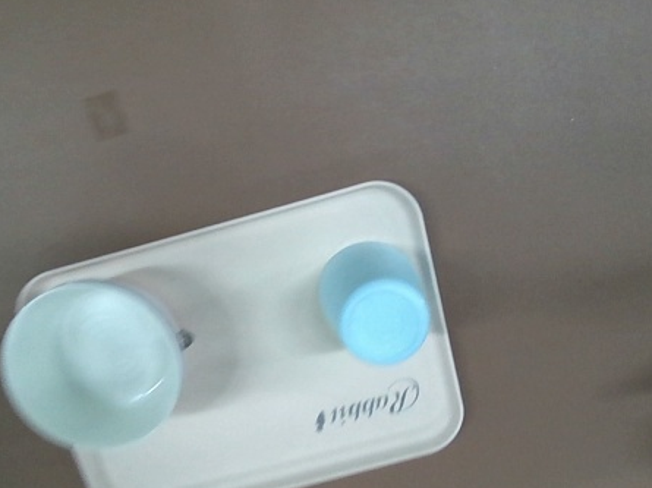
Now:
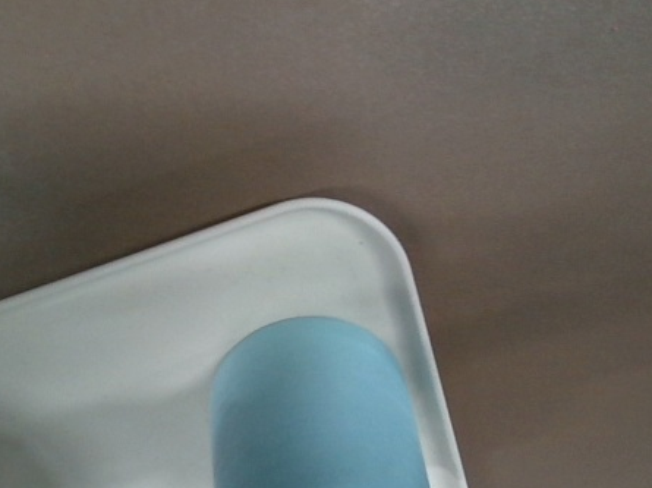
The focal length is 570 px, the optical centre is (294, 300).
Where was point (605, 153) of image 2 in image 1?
[516, 168]
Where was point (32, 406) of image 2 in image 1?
[231, 279]
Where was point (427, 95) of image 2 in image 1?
[432, 138]
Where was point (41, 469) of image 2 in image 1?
[229, 316]
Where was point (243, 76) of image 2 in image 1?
[351, 126]
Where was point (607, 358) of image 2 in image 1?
[524, 276]
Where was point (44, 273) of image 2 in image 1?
[249, 210]
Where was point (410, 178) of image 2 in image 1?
[423, 175]
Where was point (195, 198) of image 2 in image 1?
[324, 179]
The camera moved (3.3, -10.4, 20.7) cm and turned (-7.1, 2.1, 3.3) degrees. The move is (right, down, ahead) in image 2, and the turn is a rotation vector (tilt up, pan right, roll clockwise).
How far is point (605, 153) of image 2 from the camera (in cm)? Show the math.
Match in image 1: (516, 168)
Lens distortion: small
Without the rotation = (516, 168) rotated by (7.1, -2.1, -3.3) degrees = (490, 81)
Disparity in x = 490 - 605 = -115 px
Pixels from centre = 490 - 294 = 196 px
Depth = (focal length * move right - pixels from centre * move ahead) / disparity = (570 * 3.3 - 196 * 20.7) / (-115) = (1881 - 4057.2) / (-115) = -2176.2 / (-115) = 18.9 cm
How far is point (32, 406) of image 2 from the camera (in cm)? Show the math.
Match in image 1: (231, 279)
Lens distortion: small
Without the rotation = (231, 279) rotated by (7.1, -2.1, -3.3) degrees = (206, 212)
Disparity in y = 212 - 406 = -194 px
Pixels from centre = 212 - 300 = -88 px
Depth = (focal length * move down - pixels from centre * move ahead) / disparity = (570 * (-10.4) - (-88) * 20.7) / (-194) = (-5928 - (-1821.6)) / (-194) = -4106.4 / (-194) = 21.2 cm
